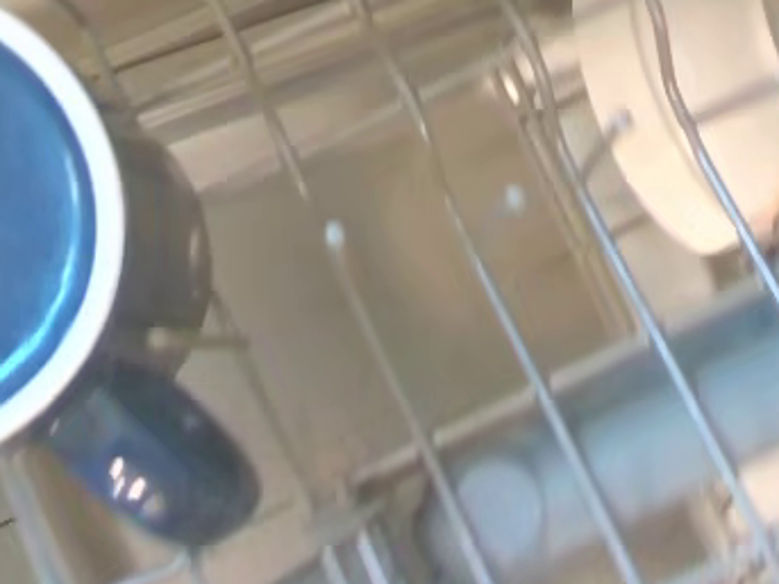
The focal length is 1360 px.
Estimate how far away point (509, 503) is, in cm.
33.4
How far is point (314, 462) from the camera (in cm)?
62.2
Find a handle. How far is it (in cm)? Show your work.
Position in the image: (146, 448)
Edges: (111, 507), (207, 411)
Size in the image = √((207 - 111)² + (507 - 411)²) = 136 px
Real size ≈ 2.8 cm
Distance = focal length · real size / size in the image = 1360 · 2.8 / 136 = 28.0 cm
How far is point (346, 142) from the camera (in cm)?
63.1
